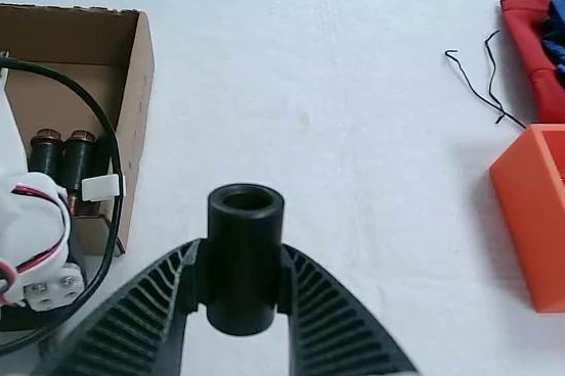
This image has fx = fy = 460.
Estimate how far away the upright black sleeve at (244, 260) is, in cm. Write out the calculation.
Real size ~ 2.2 cm
Opposite edges: (206, 258), (281, 262)
Size in pixels = sqrt((281 - 206)**2 + (262 - 258)**2) = 75 px
Distance = focal length * real size / size in pixels = 460 * 2.2 / 75 = 13.5 cm
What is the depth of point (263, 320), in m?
0.142
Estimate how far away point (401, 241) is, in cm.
29.2
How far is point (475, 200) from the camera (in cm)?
31.3
